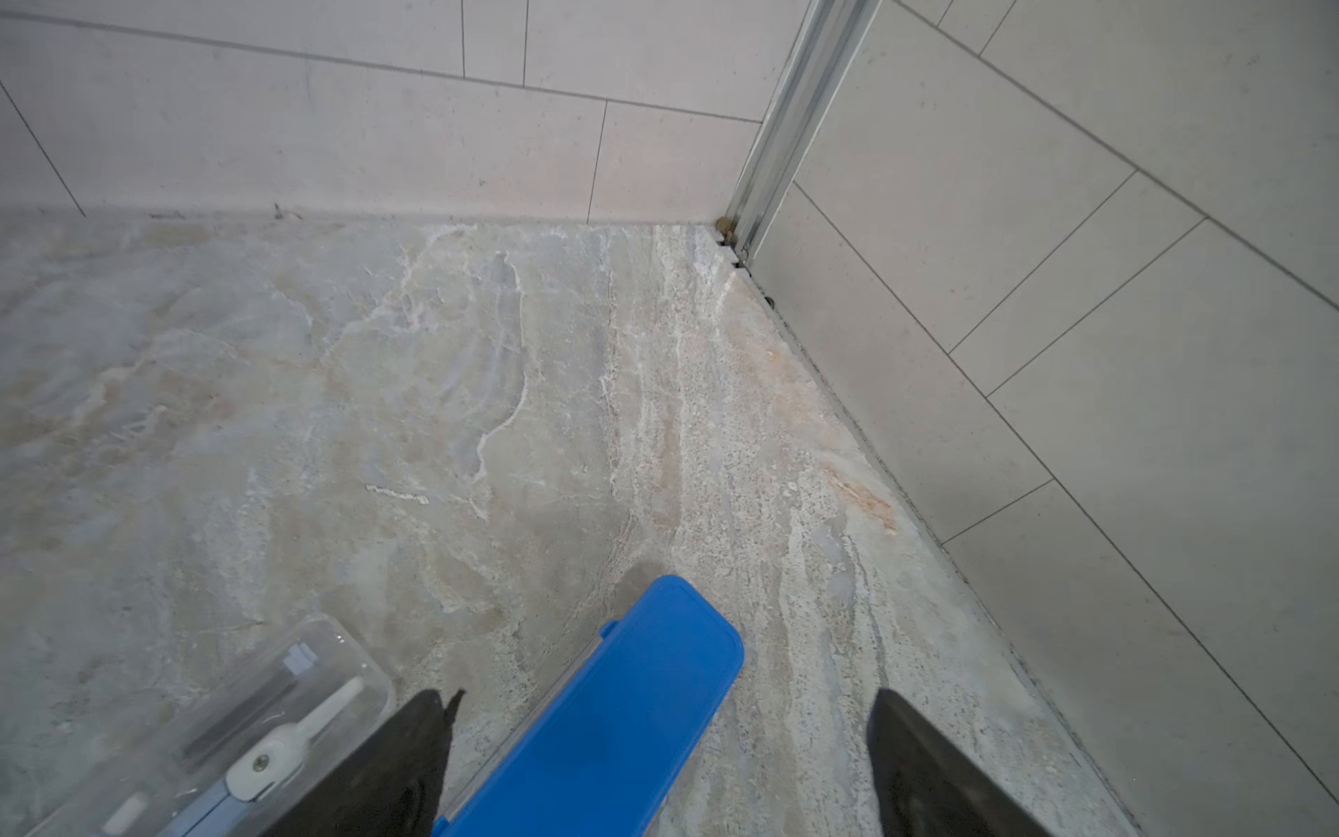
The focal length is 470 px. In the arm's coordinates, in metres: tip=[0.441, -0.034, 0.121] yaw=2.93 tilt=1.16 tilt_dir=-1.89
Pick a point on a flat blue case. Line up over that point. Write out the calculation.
Flat blue case: at (616, 718)
Where the gripper would land: (590, 762)
Offset right in the picture ≈ 0.008 m
Offset up in the picture ≈ 0.014 m
Picture right, in the arm's axes = (cos(yaw), sin(yaw)) = (cos(2.93), sin(2.93)) = (-0.978, 0.210)
Picture up, in the arm's axes = (-sin(yaw), cos(yaw)) = (-0.210, -0.978)
Move = offset right · picture right + offset up · picture up = 0.008 · (-0.978, 0.210) + 0.014 · (-0.210, -0.978) = (-0.011, -0.012) m
Target = tip + move = (0.441, -0.034) + (-0.011, -0.012) = (0.430, -0.046) m
Length of the move = √((-0.011)² + (-0.012)²) = 0.016 m
Lined up already (within 0.02 m)? 0.016 < 0.02, so yes
